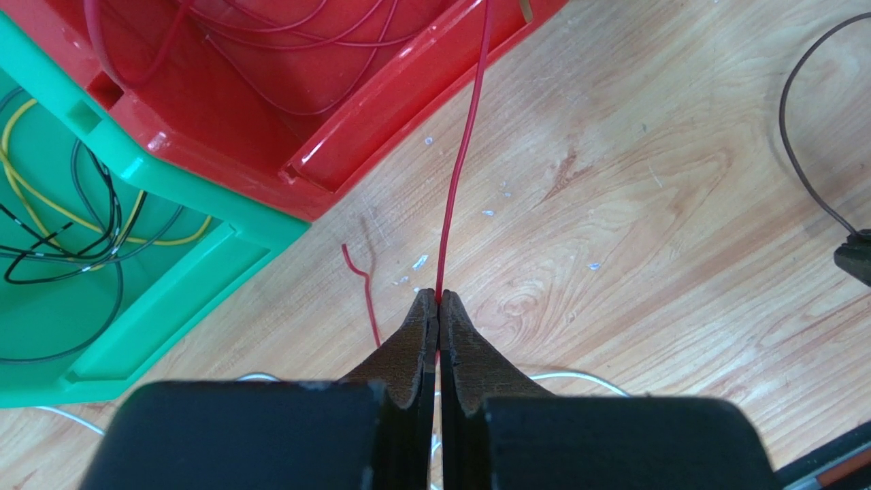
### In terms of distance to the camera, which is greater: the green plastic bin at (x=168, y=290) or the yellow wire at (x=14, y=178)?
The yellow wire is the more distant one.

